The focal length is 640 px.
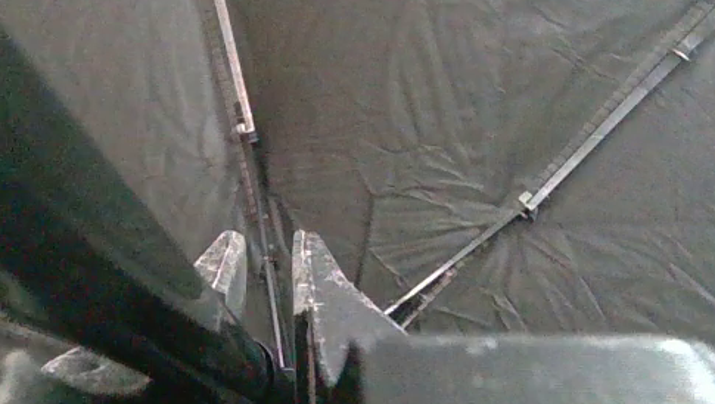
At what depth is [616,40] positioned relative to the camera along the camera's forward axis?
0.252 metres

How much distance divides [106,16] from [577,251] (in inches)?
8.45

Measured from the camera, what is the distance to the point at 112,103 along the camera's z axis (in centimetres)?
26.6

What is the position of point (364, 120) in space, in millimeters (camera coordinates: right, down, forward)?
(2, -33, 253)

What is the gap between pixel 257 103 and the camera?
0.258 meters

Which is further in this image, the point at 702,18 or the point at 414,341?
the point at 702,18

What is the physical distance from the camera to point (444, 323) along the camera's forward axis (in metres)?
0.241

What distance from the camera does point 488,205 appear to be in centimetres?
24.7

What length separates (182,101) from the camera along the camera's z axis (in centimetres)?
26.2

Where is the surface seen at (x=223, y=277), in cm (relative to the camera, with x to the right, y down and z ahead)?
(-2.2, 1.2, 10.5)

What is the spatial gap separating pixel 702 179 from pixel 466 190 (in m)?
0.083

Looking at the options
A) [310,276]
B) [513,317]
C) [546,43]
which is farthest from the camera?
[546,43]

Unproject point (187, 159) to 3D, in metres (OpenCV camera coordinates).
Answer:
(-0.072, -0.018, 0.262)

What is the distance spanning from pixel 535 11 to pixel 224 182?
14.4 centimetres

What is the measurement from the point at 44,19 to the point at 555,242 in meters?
0.233

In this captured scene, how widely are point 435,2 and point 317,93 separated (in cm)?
6.4

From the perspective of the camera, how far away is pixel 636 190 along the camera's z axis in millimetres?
244

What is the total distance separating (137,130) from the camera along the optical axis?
0.867 ft

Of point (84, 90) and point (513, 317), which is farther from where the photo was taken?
point (84, 90)

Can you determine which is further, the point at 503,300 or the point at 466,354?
the point at 503,300

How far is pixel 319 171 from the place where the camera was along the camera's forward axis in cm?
25.2

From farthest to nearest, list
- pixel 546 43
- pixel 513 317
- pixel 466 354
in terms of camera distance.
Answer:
pixel 546 43 > pixel 513 317 > pixel 466 354

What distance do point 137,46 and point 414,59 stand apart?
0.388 feet
